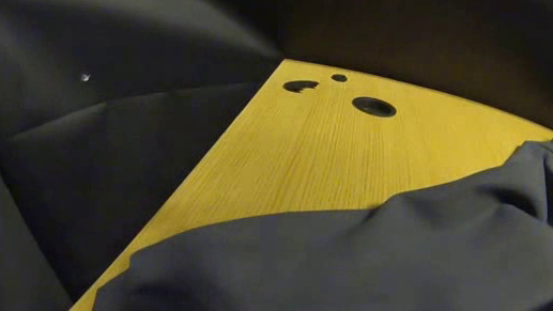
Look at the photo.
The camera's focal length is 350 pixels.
what depth is the spot at (317,190) at
Answer in metres.
0.279

What is the depth value of the spot at (149,240), in metres?
0.211

At what distance from the camera does the spot at (25,117) appear, in metres?
0.384

